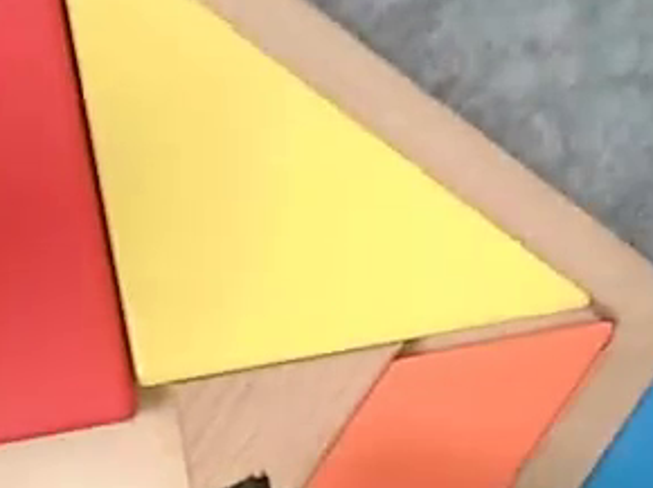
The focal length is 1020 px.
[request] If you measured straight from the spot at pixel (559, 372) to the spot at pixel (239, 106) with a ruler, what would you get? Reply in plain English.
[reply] The estimated distance from the spot at pixel (239, 106) to the spot at pixel (559, 372) is 2.4 in.
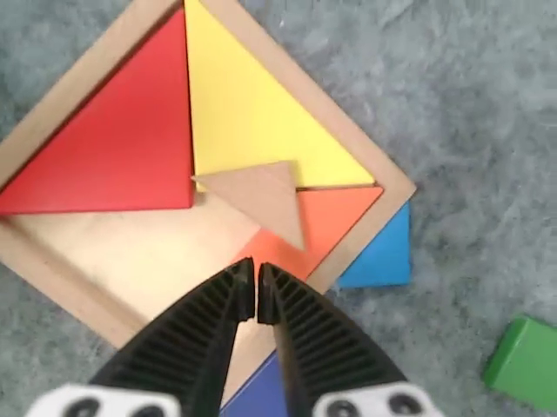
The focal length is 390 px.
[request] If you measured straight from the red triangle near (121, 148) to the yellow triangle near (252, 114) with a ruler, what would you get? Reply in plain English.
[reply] The estimated distance from the yellow triangle near (252, 114) to the red triangle near (121, 148) is 1.9 in.
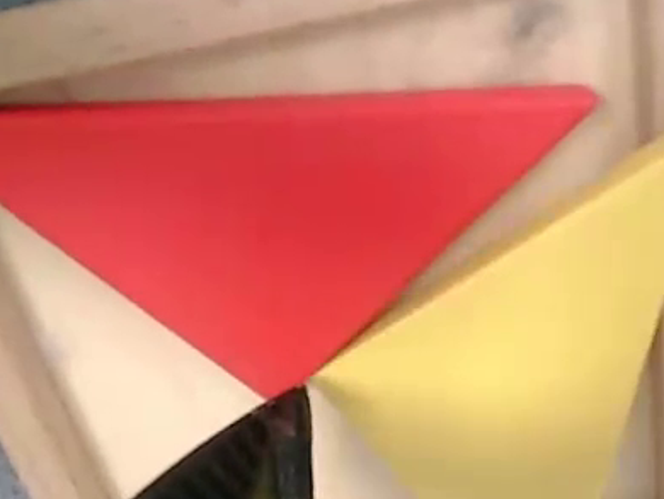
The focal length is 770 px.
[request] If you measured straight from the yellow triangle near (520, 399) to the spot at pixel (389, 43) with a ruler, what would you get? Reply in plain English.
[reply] The estimated distance from the spot at pixel (389, 43) to the yellow triangle near (520, 399) is 2.4 in.
